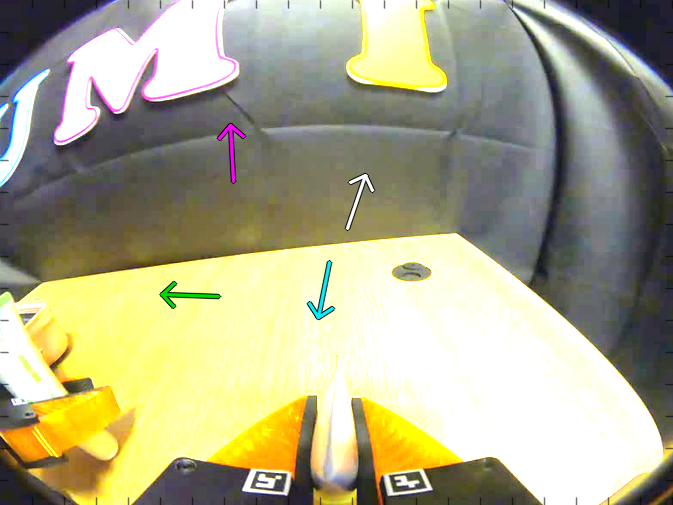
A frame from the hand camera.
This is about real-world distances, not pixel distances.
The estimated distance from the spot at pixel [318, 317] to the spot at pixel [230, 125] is 0.331 metres.
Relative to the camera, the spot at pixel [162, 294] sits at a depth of 0.364 metres.
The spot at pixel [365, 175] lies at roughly 0.422 metres from the camera.
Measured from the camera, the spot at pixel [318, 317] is 0.288 metres away.
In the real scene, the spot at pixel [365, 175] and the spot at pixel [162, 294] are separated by 0.384 metres, point to point.
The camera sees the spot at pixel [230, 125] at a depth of 0.348 metres.
